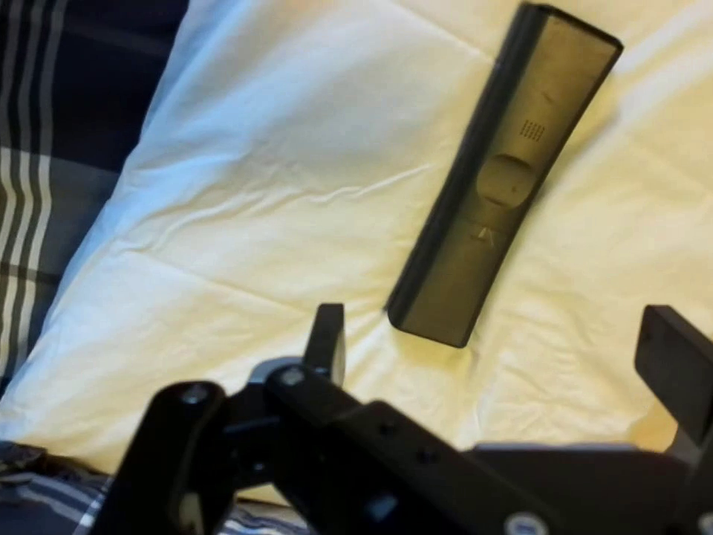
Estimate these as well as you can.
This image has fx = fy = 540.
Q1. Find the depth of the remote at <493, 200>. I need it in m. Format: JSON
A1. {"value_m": 0.300}

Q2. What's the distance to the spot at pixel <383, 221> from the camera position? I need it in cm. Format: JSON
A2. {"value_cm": 31.2}

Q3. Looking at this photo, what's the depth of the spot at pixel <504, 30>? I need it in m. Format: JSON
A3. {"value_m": 0.278}

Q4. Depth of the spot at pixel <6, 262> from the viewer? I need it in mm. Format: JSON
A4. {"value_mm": 362}

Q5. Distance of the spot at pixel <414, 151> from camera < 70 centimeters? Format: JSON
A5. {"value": true}

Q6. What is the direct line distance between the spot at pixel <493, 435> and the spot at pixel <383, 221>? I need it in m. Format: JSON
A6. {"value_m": 0.181}

